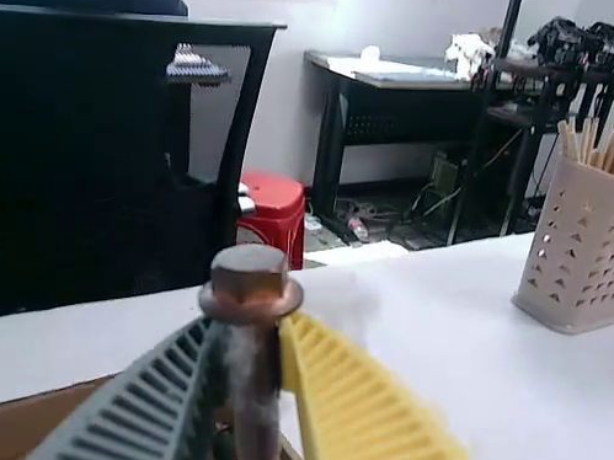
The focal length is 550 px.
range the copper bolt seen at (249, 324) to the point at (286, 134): 2.2 m
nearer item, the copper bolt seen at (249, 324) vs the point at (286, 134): The copper bolt seen at (249, 324)
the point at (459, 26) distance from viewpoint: 2.3 m
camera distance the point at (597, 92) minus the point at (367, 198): -0.7 m
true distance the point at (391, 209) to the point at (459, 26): 0.8 m
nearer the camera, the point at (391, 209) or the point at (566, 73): The point at (566, 73)
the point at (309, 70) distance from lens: 2.2 m
